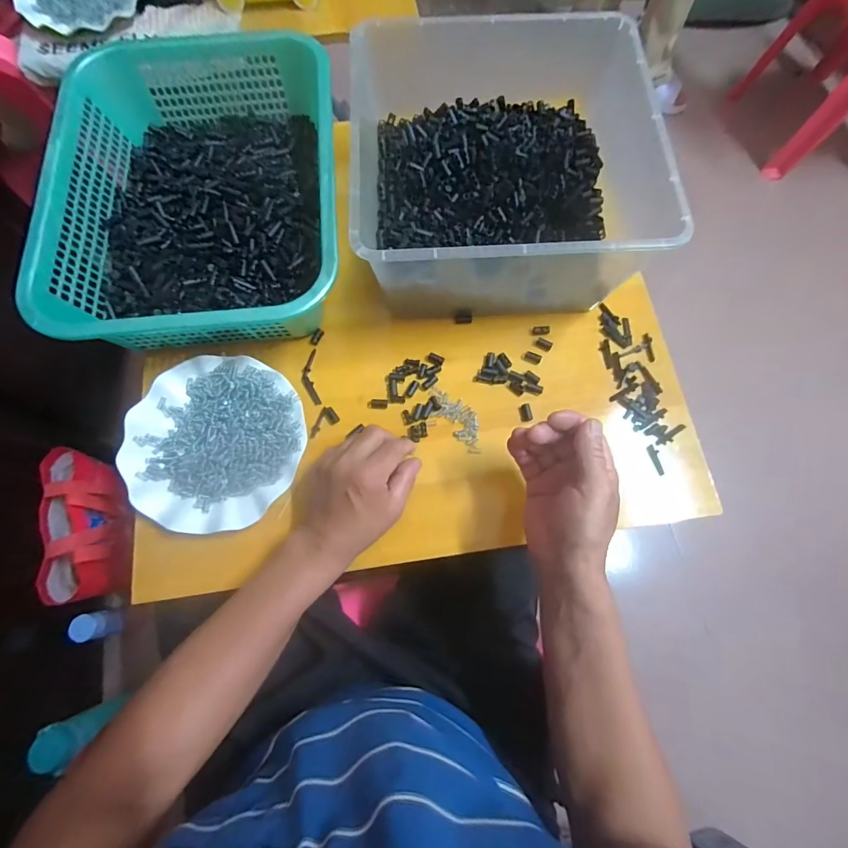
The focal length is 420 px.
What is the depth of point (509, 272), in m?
0.399
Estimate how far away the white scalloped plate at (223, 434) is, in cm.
44.1
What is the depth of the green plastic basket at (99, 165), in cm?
48.4
